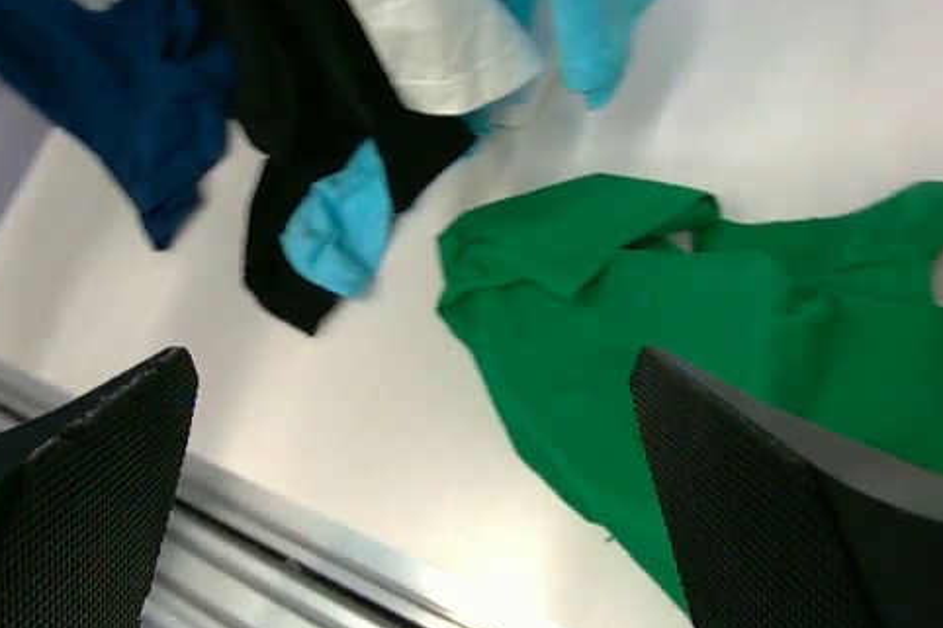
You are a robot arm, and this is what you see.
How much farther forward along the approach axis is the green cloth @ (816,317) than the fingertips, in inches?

4.9 in

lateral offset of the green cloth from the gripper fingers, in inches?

7.2 in right

